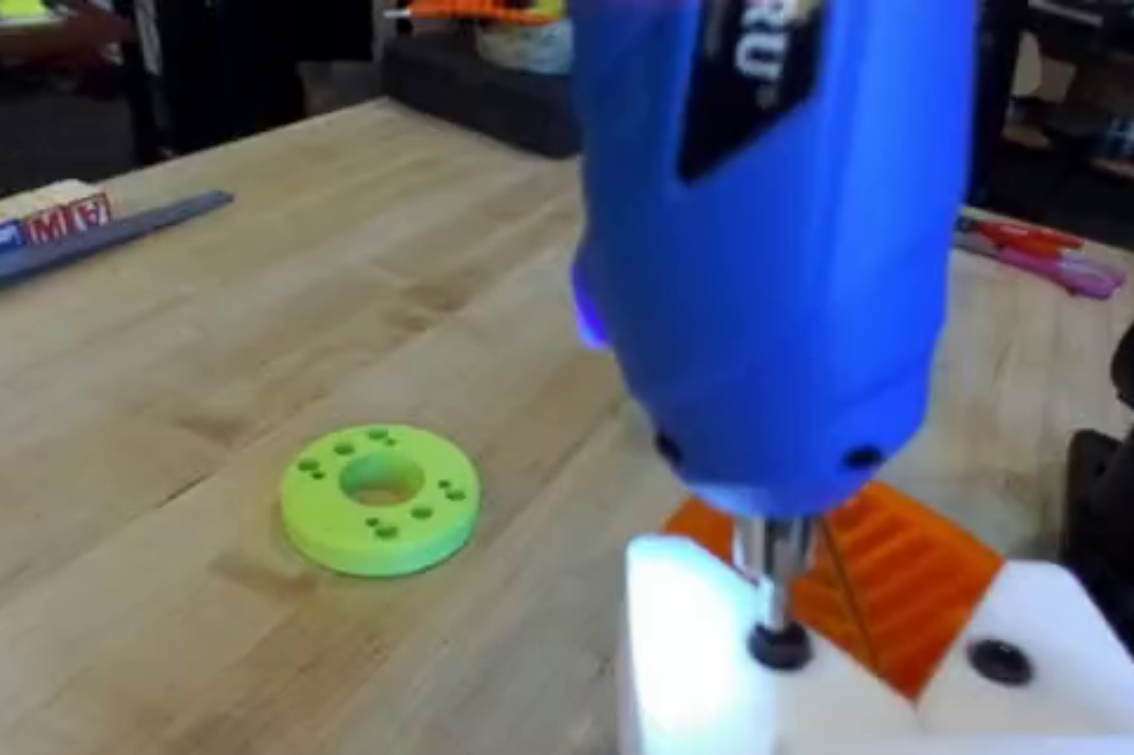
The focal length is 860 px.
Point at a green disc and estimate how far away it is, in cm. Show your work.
Location: (377, 483)
Edge pixels: (281, 500), (478, 500)
Span in the image = 478 - 281 = 197 px
Physical span ≈ 8.5 cm
Depth = focal length · physical span / span in the image = 860 · 8.5 / 197 = 37.1 cm
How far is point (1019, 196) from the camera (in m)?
1.722
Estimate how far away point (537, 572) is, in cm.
38.4
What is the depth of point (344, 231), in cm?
63.1
